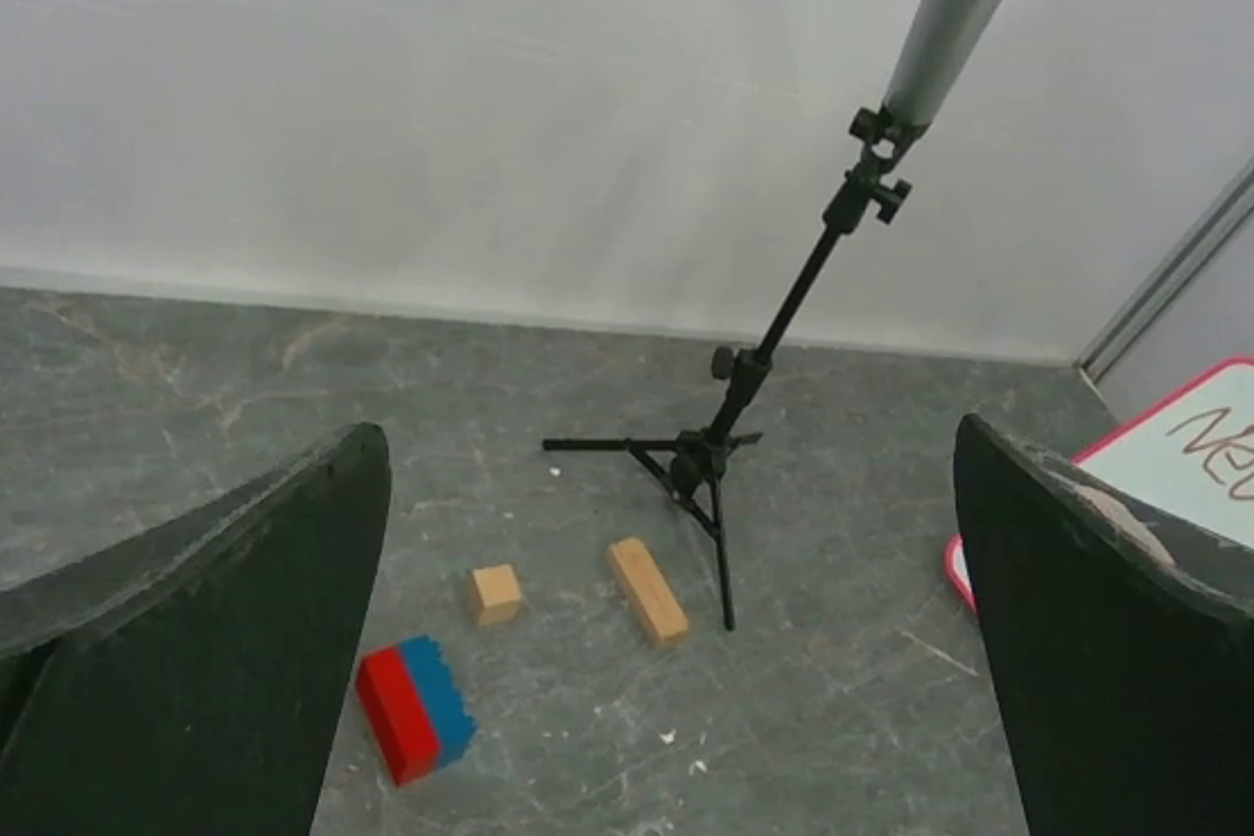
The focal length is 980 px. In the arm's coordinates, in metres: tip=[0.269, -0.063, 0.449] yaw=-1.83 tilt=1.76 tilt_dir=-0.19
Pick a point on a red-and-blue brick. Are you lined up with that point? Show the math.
Red-and-blue brick: at (407, 694)
Spot straight below the gripper: below the image
Error right in the image ≈ -0.011 m
Error up in the image ≈ 0.175 m
Image right, in the arm's axes = (cos(yaw), sin(yaw)) = (cos(-1.83), sin(-1.83)) = (-0.256, -0.967)
Image up, in the arm's axes = (-sin(yaw), cos(yaw)) = (0.967, -0.256)
Move = error right × image right + error up × image up = -0.011 × (-0.256, -0.967) + 0.175 × (0.967, -0.256) = (0.172, -0.034) m
Target = tip + move = (0.269, -0.063) + (0.172, -0.034) = (0.441, -0.097) m
Distance to move = √(0.172² + (-0.034)²) = 0.175 m
Lined up (within 0.02 m)? 0.175 ≥ 0.02, so no
